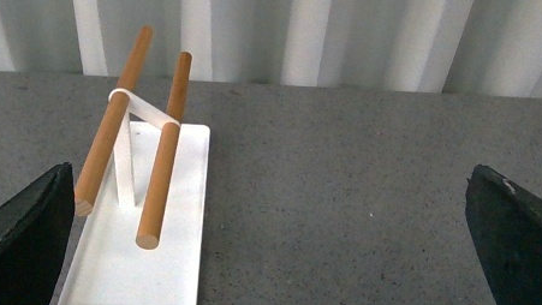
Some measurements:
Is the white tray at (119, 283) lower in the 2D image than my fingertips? yes
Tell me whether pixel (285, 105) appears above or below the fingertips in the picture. above
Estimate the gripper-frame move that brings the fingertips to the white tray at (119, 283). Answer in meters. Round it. left 0.09 m, down 0.27 m, forward 0.19 m
